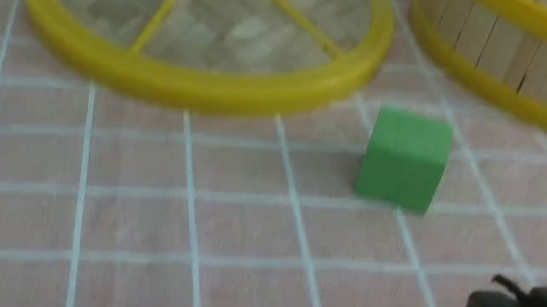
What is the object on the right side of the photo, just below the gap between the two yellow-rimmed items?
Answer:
A green block.
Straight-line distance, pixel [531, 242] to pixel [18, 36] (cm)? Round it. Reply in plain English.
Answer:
Around 28cm.
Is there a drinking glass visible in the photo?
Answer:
No, there is not.
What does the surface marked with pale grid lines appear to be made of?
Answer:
It appears to be fabric.
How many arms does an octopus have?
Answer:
An octopus has eight arms.
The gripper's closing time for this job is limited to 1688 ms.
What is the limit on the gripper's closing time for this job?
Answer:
1688 ms.
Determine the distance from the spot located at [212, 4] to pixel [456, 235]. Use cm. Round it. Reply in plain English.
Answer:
18cm
